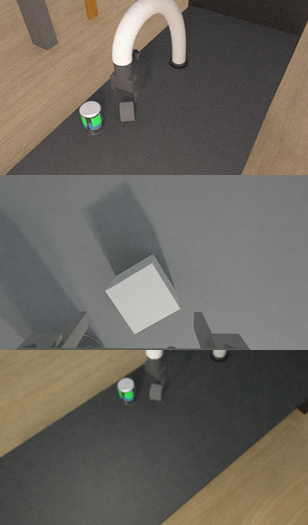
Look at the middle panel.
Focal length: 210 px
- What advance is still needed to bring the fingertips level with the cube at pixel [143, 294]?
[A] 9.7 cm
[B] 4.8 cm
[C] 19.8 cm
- B
